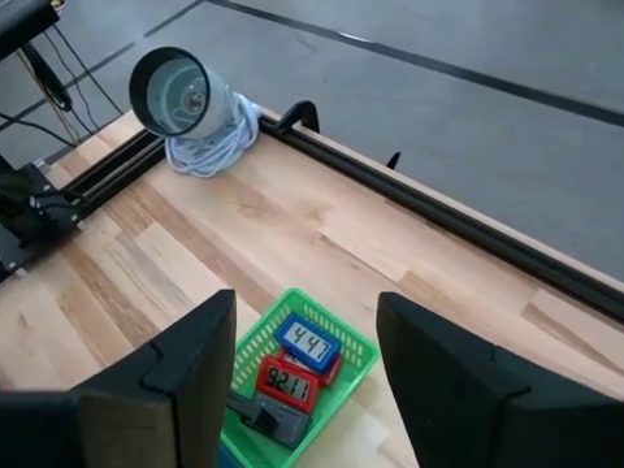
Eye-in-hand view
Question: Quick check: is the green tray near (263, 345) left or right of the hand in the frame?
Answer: Left.

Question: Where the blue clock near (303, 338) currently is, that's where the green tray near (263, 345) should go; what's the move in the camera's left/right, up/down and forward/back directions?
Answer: 0.04 meters right; 0.01 meters up; 0.01 meters back.

